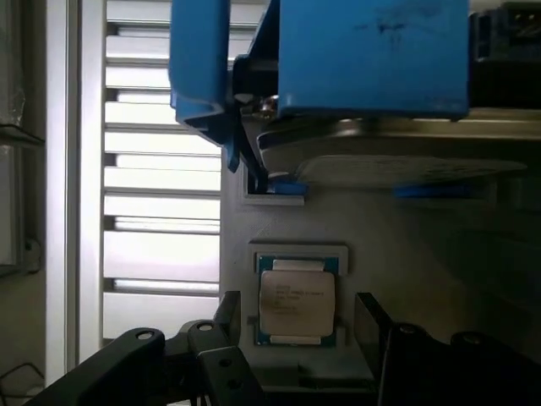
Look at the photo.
Which has the larger distance to the camera, the point at (447, 165) or the point at (483, 282)?
Answer:
point at (483, 282)
Which has the larger distance to the camera, the point at (22, 386) or the point at (100, 100)?
Answer:
point at (22, 386)
Which has the larger distance to the camera, the point at (437, 331) or the point at (248, 117)?
Answer:
point at (437, 331)
Taking 0.4 metres as the threshold, is the point at (25, 328) beyond it from the camera? Return a boolean.
Answer:
true
what's the real distance the point at (248, 117) to the point at (25, 328)
In m, please. No need to be exact. Number only.
Answer:
1.33
